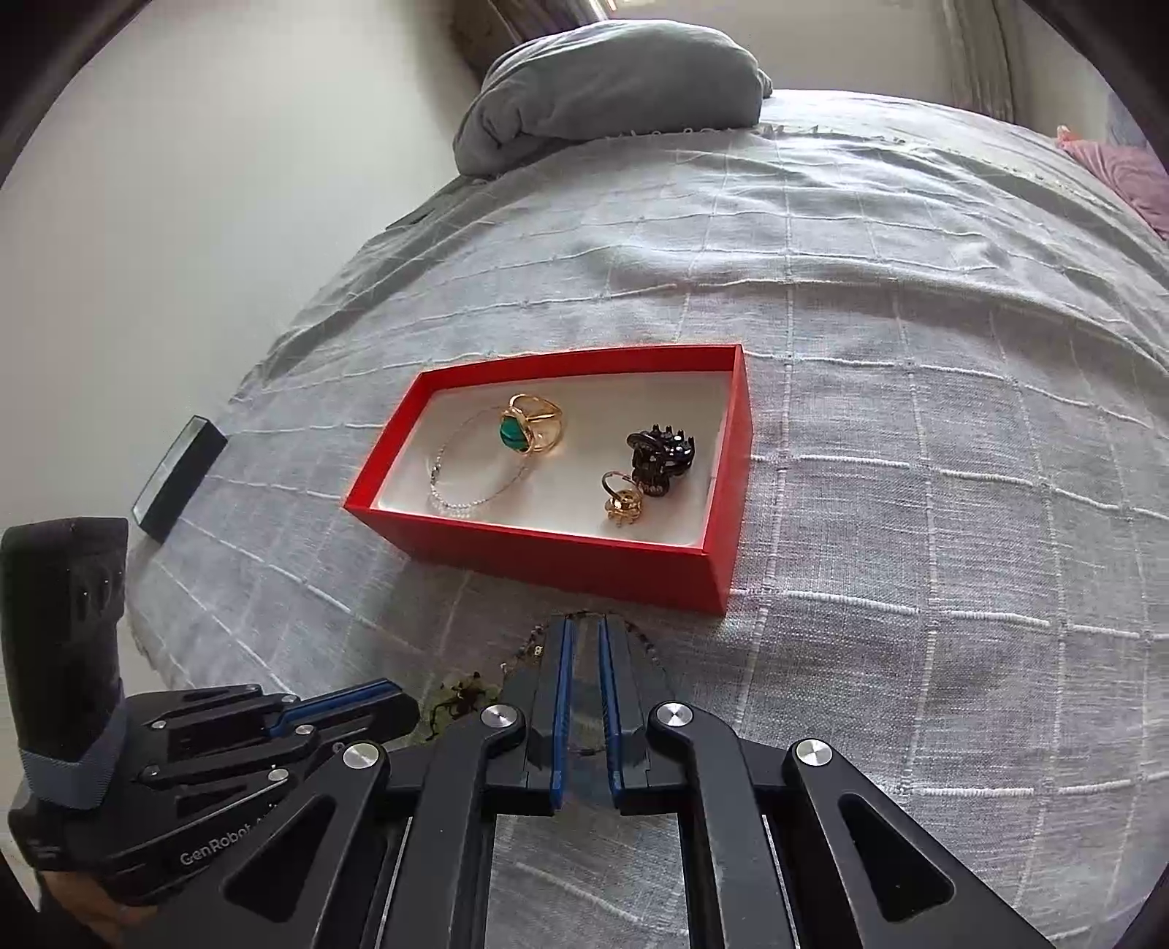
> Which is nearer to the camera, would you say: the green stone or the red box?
the red box
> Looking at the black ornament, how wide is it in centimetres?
2.3cm
